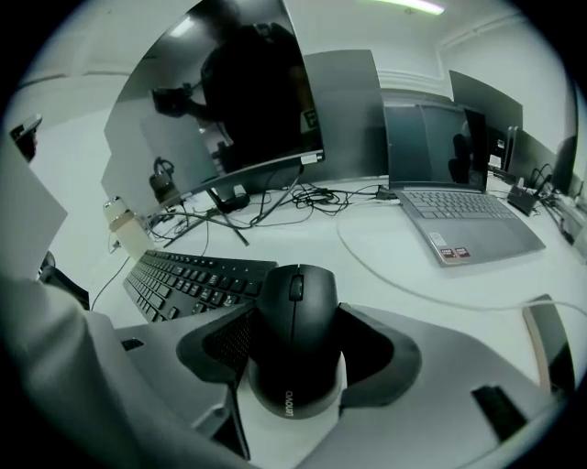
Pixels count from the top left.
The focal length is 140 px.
The spot at pixel (335, 142) is how far from the camera?
A: 1.548m B: 0.360m C: 0.747m D: 0.174m
=> B
The spot at pixel (415, 190) is how far from the camera?
A: 0.066m B: 0.267m C: 0.168m D: 0.105m
=> B
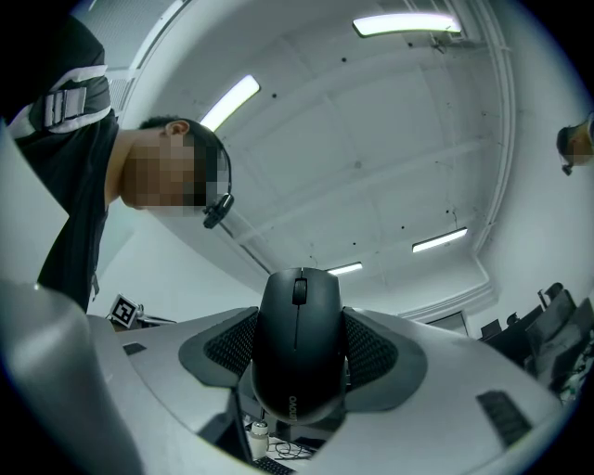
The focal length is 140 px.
The spot at pixel (285, 235) is how far from the camera?
A: 9.983m B: 5.557m C: 3.094m
=> C
The spot at pixel (390, 276) is how far from the camera?
A: 3.302m B: 4.822m C: 7.041m D: 2.262m
=> A
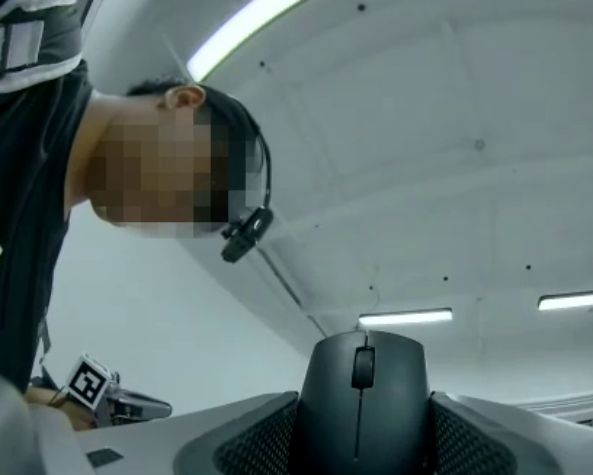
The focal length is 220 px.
The spot at pixel (262, 371) is how far from the camera?
A: 2.634m B: 5.704m
=> A
The spot at pixel (490, 198) is how far from the camera?
A: 0.464m B: 0.881m C: 1.671m D: 3.172m
=> C
